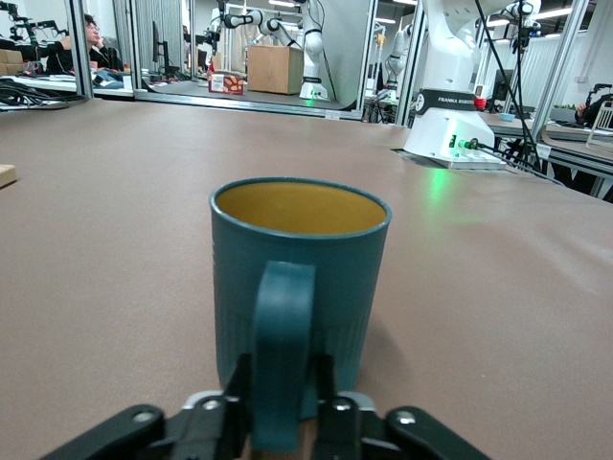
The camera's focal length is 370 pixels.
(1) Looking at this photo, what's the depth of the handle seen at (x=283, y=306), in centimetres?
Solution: 12 centimetres
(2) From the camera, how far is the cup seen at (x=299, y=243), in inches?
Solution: 5 inches
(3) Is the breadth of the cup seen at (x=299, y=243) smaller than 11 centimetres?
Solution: yes
